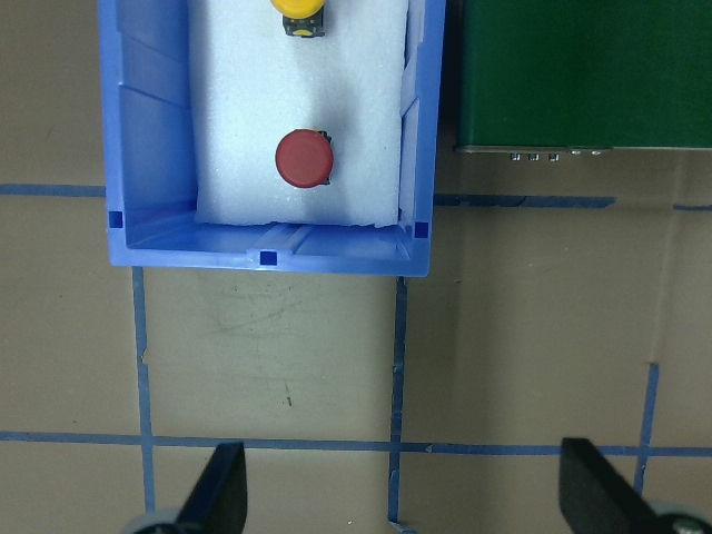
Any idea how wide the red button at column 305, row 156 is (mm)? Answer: ~37 millimetres
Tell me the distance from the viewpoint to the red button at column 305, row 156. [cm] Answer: ~33.6 centimetres
